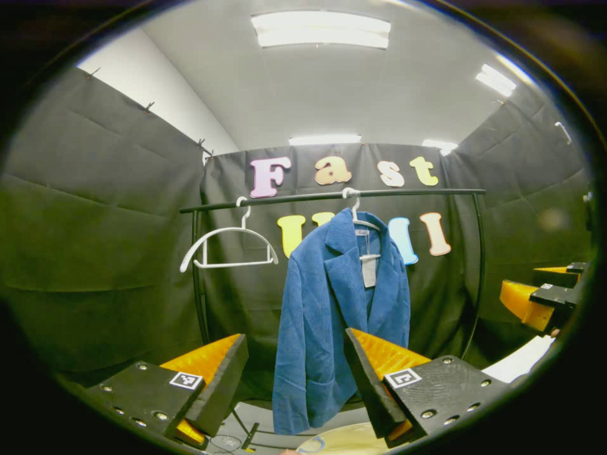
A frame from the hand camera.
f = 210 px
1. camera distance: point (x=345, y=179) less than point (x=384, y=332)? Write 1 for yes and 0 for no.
0
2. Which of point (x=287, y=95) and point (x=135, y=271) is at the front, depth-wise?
Point (x=135, y=271) is in front.
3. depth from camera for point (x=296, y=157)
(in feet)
It's about 4.3 ft away.
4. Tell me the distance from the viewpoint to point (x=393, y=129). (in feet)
The camera is 8.0 ft from point (x=393, y=129).
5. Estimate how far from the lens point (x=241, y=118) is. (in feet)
Depth: 7.6 ft.
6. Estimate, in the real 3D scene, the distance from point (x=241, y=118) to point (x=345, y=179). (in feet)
~6.7 ft
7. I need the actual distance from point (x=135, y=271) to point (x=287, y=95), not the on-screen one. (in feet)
Roughly 8.2 ft in a straight line.
